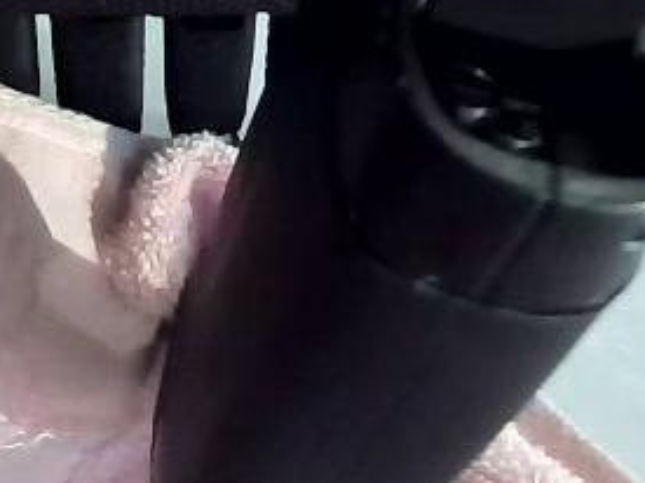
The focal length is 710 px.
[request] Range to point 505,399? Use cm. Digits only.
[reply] 7.0
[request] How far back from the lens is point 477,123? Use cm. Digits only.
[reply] 5.2
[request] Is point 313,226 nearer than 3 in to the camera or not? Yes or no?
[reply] Yes.
